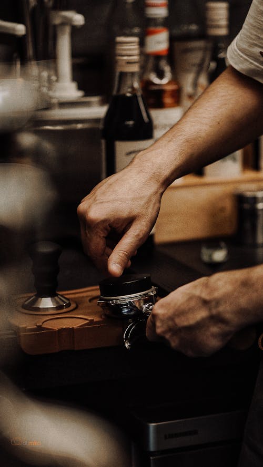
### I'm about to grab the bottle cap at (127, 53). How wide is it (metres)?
roughly 0.036 metres

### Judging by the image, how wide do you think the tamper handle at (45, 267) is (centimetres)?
roughly 3.2 centimetres

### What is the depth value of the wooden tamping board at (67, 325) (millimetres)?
The depth is 1246 millimetres.

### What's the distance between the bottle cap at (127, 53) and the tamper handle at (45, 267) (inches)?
Close to 16.5 inches.

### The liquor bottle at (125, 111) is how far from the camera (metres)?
Somewhere near 1.618 metres.

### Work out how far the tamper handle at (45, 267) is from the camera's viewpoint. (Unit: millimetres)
Depth: 1306 millimetres.

